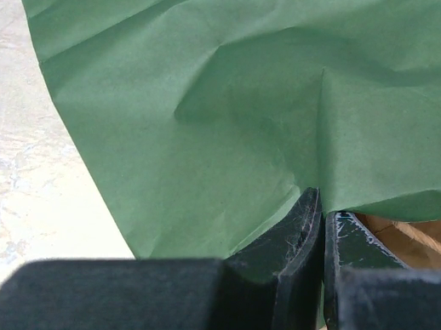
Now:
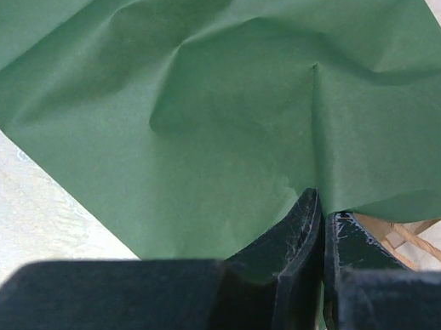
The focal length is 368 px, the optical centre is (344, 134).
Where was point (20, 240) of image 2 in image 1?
out of view
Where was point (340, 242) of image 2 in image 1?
on the gripper
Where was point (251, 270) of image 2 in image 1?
on the gripper
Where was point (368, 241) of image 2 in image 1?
on the gripper
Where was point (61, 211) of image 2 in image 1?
out of view
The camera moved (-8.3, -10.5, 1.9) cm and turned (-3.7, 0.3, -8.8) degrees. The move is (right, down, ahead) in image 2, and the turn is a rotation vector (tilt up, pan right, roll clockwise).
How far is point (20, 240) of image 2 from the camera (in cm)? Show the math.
Match in image 1: out of view, so can't triangulate
Depth: about 28.7 cm
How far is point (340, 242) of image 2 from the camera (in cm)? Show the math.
Match in image 1: it moves with the camera, so can't triangulate
Depth: about 8.9 cm
